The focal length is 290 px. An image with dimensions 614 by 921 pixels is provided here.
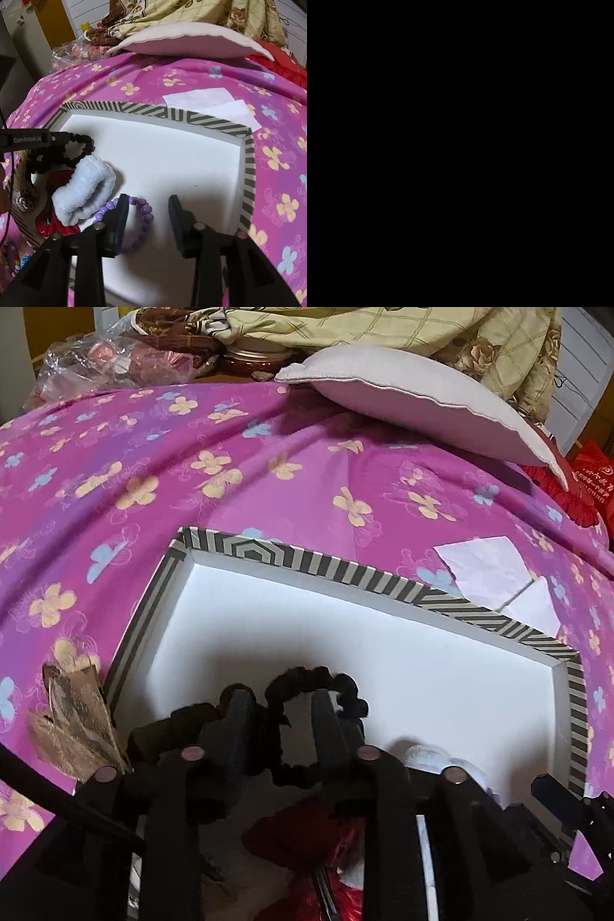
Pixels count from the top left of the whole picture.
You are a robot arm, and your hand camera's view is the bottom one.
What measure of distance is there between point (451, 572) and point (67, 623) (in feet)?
0.940

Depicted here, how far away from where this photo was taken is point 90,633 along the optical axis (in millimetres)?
142

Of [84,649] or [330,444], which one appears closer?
[84,649]

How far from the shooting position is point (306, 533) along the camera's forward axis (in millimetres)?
210

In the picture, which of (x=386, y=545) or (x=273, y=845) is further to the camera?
(x=386, y=545)

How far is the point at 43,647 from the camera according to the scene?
0.136 meters

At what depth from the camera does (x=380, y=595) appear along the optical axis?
0.570 feet

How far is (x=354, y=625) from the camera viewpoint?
18.0cm

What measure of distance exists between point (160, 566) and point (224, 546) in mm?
41

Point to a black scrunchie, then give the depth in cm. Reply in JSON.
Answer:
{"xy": [316, 678], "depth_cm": 14.9}

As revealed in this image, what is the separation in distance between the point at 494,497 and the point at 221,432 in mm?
330

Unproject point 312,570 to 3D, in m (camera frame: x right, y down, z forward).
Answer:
(0.003, -0.025, 0.167)

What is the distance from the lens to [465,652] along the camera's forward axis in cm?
18.7

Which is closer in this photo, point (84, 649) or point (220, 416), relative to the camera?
point (84, 649)

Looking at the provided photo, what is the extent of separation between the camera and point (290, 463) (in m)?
0.249

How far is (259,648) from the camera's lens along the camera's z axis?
0.163 meters

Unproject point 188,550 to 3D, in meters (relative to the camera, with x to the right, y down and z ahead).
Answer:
(-0.073, -0.040, 0.165)

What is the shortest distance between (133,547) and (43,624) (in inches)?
3.56
